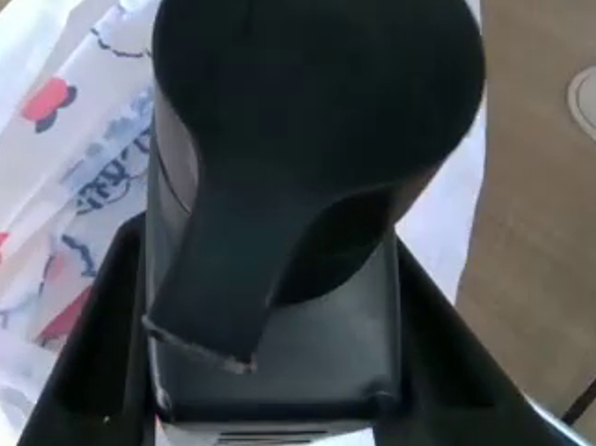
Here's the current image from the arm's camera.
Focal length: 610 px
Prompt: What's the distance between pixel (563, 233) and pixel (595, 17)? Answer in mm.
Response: From pixel (563, 233) to pixel (595, 17) it is 158 mm.

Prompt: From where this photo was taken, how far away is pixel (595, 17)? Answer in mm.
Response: Seen from the camera, pixel (595, 17) lies at a depth of 428 mm.

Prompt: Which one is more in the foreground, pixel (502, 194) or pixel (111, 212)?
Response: Looking at pixel (502, 194) and pixel (111, 212), what sits nearer the lens is pixel (111, 212).

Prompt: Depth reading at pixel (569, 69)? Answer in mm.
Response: Pixel (569, 69) has a depth from the camera of 416 mm.

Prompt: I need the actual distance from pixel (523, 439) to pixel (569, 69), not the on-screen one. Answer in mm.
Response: In the real scene, pixel (523, 439) and pixel (569, 69) are separated by 383 mm, point to point.

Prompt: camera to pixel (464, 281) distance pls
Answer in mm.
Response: The distance between the camera and pixel (464, 281) comes out to 337 mm.

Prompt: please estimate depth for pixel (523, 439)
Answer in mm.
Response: From where the picture was taken, pixel (523, 439) is about 82 mm away.

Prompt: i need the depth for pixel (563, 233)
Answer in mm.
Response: Pixel (563, 233) lies at roughly 364 mm from the camera.

